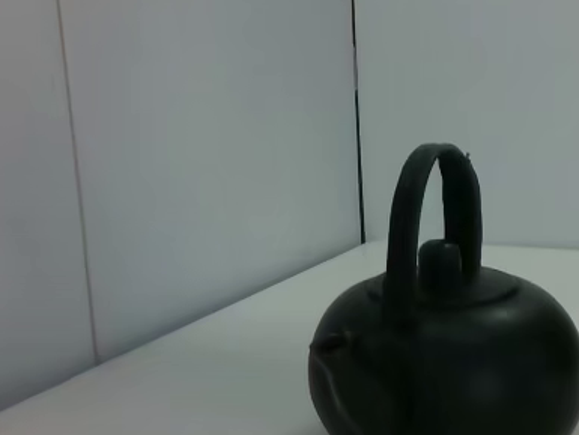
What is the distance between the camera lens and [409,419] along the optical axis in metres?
0.408

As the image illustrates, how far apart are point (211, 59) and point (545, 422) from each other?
16.64 inches

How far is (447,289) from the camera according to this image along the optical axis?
0.436m

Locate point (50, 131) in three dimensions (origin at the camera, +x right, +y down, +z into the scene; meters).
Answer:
(-0.156, -0.056, 0.593)

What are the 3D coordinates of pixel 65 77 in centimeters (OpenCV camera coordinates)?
(-14.7, -9.2, 60.0)

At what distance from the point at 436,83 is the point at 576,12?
143 mm

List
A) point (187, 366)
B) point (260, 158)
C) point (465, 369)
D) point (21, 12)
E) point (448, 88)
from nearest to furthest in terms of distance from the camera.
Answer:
point (465, 369) → point (21, 12) → point (187, 366) → point (260, 158) → point (448, 88)

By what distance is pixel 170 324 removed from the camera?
2.342 feet

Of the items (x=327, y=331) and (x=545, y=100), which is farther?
(x=545, y=100)

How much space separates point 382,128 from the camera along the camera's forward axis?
0.942m

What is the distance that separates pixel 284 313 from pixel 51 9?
0.979 ft

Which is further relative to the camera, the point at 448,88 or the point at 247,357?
the point at 448,88

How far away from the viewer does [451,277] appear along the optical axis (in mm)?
440

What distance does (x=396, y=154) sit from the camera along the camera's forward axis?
94.2cm

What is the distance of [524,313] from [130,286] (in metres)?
0.333

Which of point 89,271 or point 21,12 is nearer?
point 21,12

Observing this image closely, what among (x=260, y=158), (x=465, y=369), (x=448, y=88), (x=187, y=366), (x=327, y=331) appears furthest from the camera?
(x=448, y=88)

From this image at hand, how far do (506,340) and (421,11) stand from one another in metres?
0.541

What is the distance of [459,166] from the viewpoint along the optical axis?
460mm

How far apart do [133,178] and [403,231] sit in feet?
0.984

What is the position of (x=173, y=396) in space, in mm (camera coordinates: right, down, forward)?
(-73, 113, 570)

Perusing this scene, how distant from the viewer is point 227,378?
59.8 cm

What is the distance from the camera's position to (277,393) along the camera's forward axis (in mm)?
564
